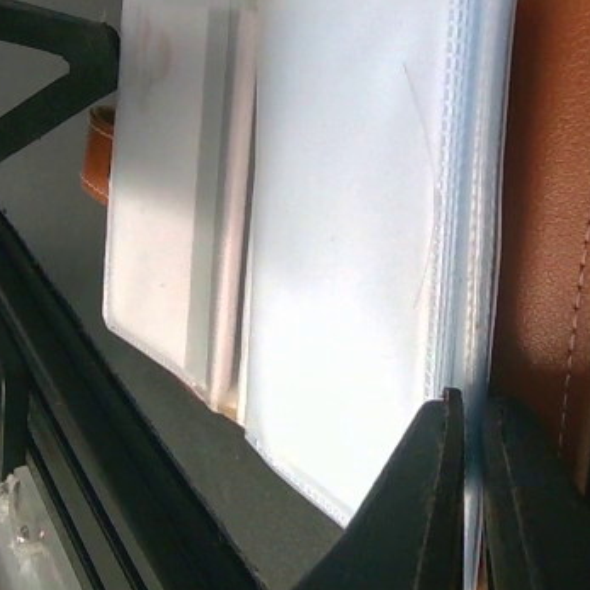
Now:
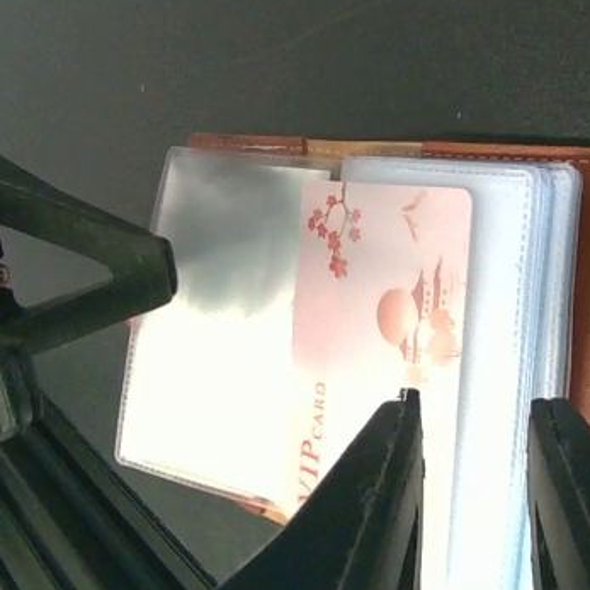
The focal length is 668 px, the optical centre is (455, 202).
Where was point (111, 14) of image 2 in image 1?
out of view
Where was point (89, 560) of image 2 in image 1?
[102, 462]
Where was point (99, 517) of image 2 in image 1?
[109, 420]
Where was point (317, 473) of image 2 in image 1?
[276, 397]
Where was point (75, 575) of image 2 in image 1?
[91, 476]
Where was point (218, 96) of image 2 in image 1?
out of view
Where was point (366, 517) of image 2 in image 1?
on the gripper
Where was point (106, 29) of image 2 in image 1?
out of view
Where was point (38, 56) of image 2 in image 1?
out of view
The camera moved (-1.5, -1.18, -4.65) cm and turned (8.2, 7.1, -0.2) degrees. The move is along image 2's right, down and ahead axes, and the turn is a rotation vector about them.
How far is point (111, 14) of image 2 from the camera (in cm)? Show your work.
In image 1: out of view, so can't triangulate
Estimated depth ≈ 26.7 cm
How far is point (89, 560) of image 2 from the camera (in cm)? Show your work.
In image 1: (102, 462)
Lens distortion: too large to triangulate
Estimated depth ≈ 24.8 cm
